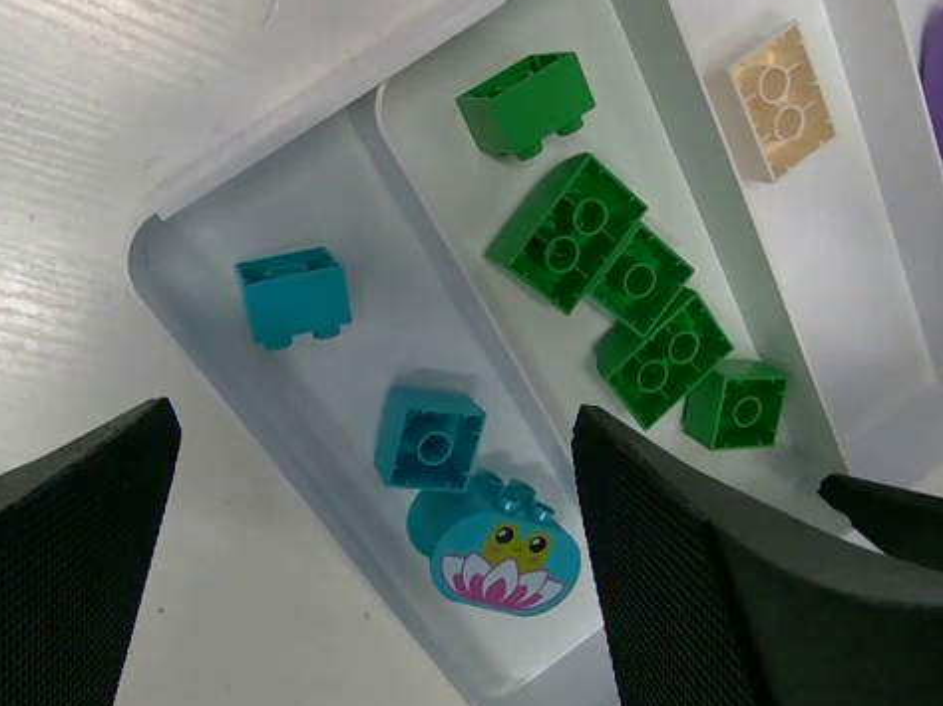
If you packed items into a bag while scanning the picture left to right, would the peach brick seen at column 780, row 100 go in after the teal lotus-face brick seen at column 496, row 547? yes
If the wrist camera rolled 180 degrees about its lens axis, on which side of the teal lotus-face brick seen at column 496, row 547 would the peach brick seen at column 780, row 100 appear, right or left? left
